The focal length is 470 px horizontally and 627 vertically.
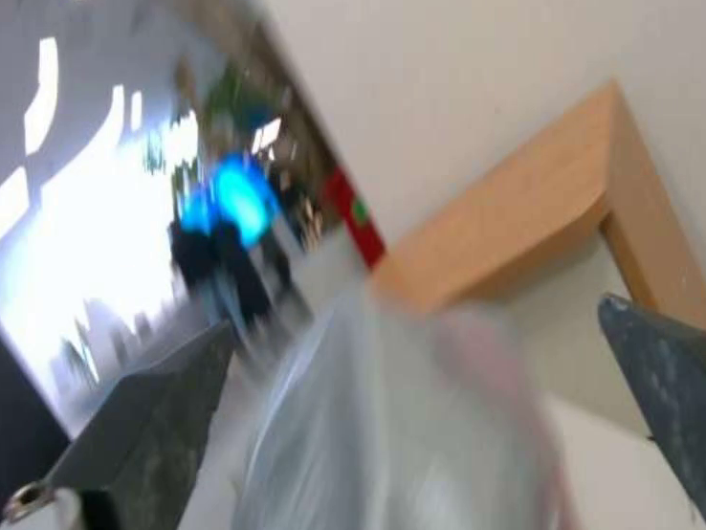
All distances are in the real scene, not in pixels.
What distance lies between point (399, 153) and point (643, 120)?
36.4 cm

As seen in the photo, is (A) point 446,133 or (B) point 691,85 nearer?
(B) point 691,85

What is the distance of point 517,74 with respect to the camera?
2.173 feet

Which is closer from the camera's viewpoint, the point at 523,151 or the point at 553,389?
the point at 553,389

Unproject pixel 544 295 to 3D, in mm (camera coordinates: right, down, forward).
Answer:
(162, 19, 383)

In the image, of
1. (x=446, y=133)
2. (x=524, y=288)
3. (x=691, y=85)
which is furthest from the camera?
(x=446, y=133)

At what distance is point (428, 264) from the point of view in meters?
0.537

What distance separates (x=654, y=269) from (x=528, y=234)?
106 millimetres

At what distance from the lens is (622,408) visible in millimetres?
392

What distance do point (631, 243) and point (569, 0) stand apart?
1.222 feet

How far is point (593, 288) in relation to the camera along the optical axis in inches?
14.29

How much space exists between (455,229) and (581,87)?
9.85 inches

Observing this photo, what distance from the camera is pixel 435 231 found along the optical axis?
2.105ft

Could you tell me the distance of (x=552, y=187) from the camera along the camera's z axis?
425 millimetres

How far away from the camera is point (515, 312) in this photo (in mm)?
402

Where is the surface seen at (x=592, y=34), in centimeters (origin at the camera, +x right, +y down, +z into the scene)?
(32.0, -23.0, 60.3)

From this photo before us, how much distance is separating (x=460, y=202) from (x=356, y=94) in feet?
0.791

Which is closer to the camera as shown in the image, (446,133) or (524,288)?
(524,288)

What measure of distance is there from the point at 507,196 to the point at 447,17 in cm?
27.6

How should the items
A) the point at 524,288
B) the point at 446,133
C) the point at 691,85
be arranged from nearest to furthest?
the point at 524,288, the point at 691,85, the point at 446,133

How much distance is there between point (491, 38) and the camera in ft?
2.176

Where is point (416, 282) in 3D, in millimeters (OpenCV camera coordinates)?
(71, 15, 515)

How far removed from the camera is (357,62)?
0.772 metres
